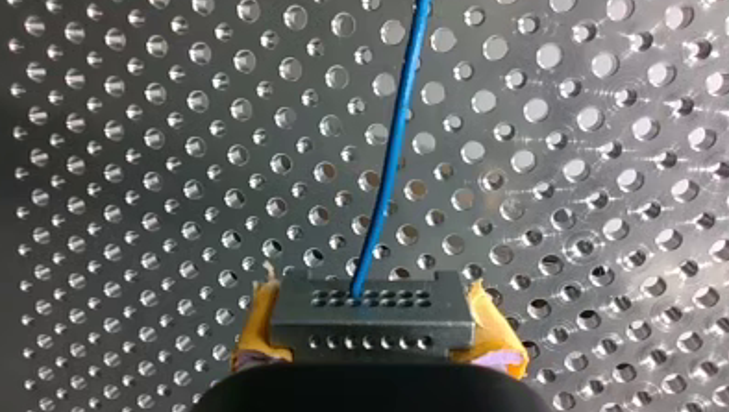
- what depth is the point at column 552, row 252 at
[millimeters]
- 229 millimeters.
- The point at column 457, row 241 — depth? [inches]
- 9 inches.
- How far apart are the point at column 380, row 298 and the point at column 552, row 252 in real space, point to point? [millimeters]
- 134 millimeters.
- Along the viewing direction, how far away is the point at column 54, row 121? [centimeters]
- 26 centimeters.
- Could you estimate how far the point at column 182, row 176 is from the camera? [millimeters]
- 255 millimeters.
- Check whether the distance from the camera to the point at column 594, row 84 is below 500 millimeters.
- Yes.
